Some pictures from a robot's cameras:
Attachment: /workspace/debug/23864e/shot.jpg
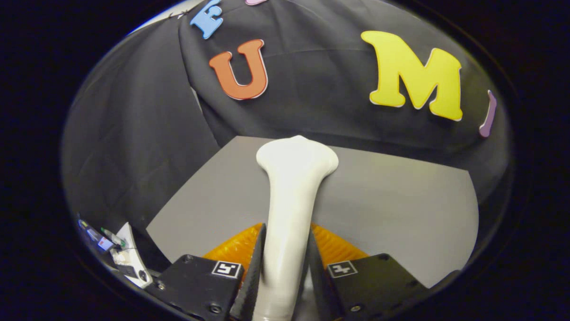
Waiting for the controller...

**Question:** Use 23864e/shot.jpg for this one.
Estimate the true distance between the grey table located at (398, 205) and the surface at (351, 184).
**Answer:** Around 7.1 cm.

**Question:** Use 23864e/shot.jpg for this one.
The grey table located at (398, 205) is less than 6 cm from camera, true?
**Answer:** No.

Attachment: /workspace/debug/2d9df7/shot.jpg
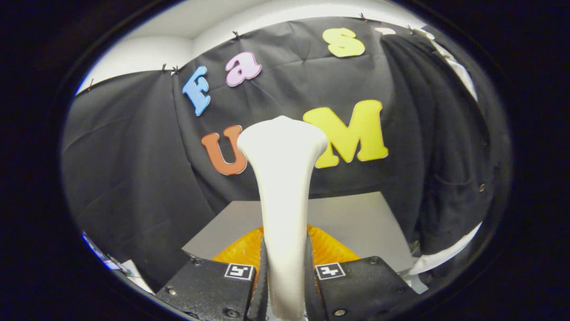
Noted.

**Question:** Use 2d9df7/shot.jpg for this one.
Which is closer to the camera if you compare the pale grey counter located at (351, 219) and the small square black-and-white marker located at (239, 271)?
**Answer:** The small square black-and-white marker.

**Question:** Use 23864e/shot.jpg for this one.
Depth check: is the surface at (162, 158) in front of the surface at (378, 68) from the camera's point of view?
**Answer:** No.

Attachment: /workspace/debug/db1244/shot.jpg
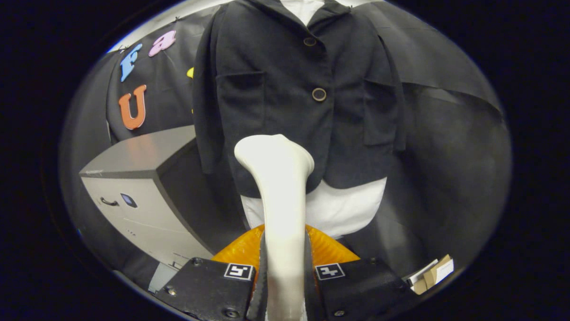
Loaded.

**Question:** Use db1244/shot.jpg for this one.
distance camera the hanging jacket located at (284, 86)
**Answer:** Around 21.2 cm.

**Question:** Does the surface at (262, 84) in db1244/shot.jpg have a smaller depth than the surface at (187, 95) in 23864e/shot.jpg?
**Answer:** Yes.

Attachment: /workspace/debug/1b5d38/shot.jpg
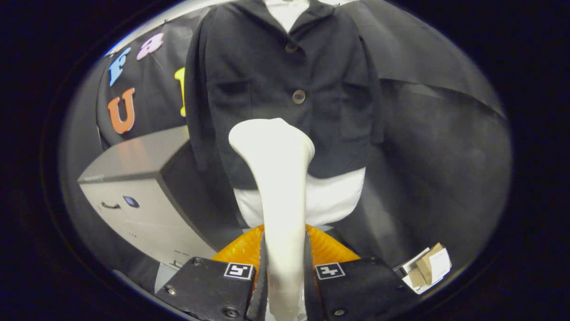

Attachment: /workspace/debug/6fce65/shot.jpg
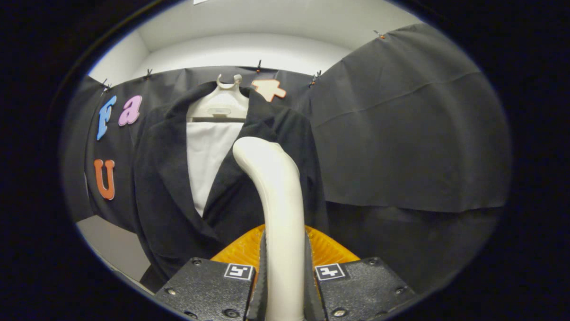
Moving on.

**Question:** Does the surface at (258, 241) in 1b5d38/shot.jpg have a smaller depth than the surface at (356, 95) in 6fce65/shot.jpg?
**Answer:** Yes.

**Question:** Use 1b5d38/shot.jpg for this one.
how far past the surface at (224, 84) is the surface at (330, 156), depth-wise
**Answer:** Around 8.9 cm.

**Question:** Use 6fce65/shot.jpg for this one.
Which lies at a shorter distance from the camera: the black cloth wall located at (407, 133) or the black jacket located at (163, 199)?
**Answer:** The black jacket.

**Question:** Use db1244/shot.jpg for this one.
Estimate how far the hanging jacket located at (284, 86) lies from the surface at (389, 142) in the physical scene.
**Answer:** Around 23.7 cm.

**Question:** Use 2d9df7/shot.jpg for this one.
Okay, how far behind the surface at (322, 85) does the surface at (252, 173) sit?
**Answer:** Around 20.2 cm.

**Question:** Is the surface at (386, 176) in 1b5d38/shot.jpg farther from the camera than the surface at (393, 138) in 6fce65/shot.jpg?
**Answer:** Yes.

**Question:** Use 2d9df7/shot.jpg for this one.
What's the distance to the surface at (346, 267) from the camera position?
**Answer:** Around 5.7 cm.

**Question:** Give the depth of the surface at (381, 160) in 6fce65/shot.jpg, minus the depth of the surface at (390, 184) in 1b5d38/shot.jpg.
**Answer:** -18.9 cm.

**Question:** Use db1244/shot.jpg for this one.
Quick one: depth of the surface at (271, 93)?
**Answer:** Around 21.4 cm.

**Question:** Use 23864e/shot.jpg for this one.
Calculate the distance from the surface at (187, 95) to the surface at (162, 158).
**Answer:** Around 35.7 cm.

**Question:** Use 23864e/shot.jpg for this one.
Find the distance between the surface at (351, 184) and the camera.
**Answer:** Around 17.8 cm.

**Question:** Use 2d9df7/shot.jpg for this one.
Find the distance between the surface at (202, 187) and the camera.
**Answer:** Around 85.9 cm.

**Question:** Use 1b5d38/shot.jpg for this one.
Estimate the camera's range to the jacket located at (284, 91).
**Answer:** Around 23.9 cm.

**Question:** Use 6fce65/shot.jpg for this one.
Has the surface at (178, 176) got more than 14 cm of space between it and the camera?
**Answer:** Yes.

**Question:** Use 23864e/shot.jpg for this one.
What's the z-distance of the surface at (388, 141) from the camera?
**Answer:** Around 44.8 cm.

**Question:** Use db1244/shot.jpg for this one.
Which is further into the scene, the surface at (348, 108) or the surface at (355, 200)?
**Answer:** The surface at (355, 200).

